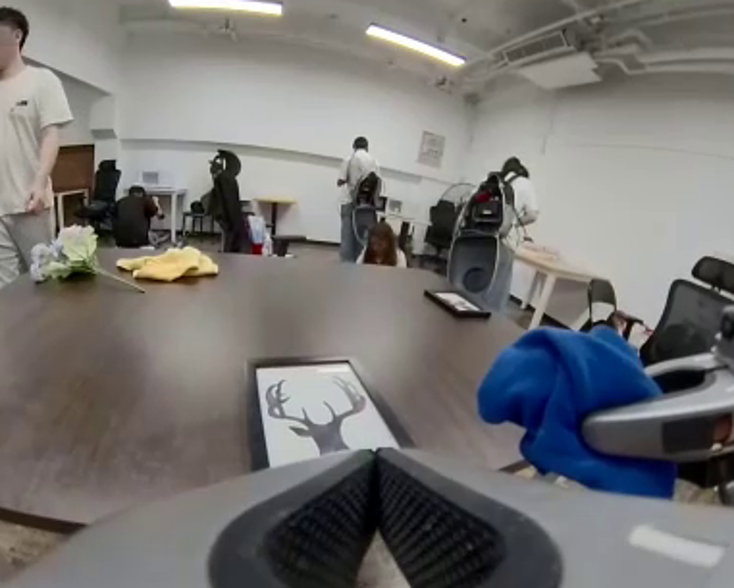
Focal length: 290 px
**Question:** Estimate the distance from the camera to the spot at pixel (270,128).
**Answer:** roughly 3.78 m

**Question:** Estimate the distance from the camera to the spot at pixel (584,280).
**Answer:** roughly 2.23 m

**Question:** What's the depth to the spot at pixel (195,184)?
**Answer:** roughly 3.79 m

